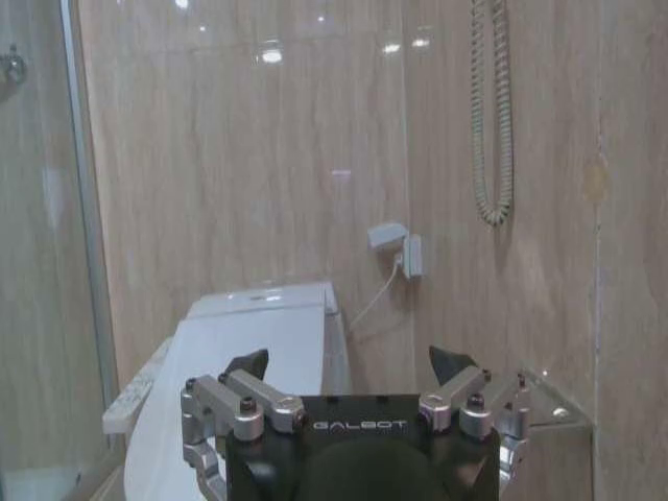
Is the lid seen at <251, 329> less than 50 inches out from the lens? Yes.
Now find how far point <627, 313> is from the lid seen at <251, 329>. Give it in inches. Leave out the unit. 26.2
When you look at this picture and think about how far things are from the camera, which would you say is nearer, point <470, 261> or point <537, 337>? point <537, 337>
